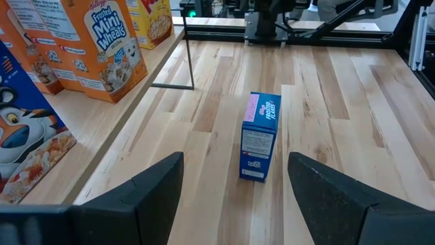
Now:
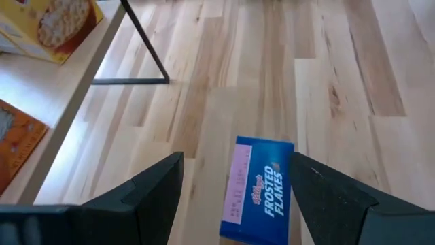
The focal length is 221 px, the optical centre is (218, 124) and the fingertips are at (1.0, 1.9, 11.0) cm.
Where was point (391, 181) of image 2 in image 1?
[340, 153]
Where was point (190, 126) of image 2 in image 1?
[208, 114]
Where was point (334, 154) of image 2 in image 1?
[305, 136]
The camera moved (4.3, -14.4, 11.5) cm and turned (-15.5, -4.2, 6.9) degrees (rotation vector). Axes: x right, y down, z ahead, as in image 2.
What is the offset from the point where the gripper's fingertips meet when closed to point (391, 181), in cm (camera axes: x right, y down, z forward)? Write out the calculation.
In image 1: (340, 153)
Lens distortion: small
Without the rotation = (340, 153) rotated by (15.5, 4.2, -6.9) degrees = (363, 76)
Parallax in y = 76 - 181 = -105 px
Pixels from centre = 76 - 124 = -48 px
Depth = (focal length * move down - pixels from centre * move ahead) / parallax = (221 * (-14.4) - (-48) * 11.5) / (-105) = (-3182.4 - (-552)) / (-105) = -2630.4 / (-105) = 25.1 cm
Right of the camera ~ 19.9 cm
Down from the camera ~ 6.5 cm
Offset = (right, down, depth) - fingertips = (19.9, 6.5, 25.1) - (1.0, 1.9, 11.0) = (18.9, 4.6, 14.1) cm
Would the fingertips close on that exact spot? no
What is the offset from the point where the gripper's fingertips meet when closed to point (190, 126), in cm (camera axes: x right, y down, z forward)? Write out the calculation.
In image 1: (208, 114)
Lens distortion: small
Without the rotation = (208, 114) rotated by (15.5, 4.2, -6.9) degrees = (219, 52)
Parallax in y = 52 - 126 = -74 px
Pixels from centre = 52 - 124 = -72 px
Depth = (focal length * move down - pixels from centre * move ahead) / parallax = (221 * (-14.4) - (-72) * 11.5) / (-74) = (-3182.4 - (-828)) / (-74) = -2354.4 / (-74) = 31.8 cm
Right of the camera = (x - centre x) * depth / focal length = (190 - 218) * 31.8 / 221 = -4.0 cm
Down from the camera = (y - centre y) * depth / focal length = (126 - 124) * 31.8 / 221 = 0.3 cm
Offset = (right, down, depth) - fingertips = (-4.0, 0.3, 31.8) - (1.0, 1.9, 11.0) = (-5.0, -1.6, 20.8) cm
Would the fingertips close on that exact spot? no
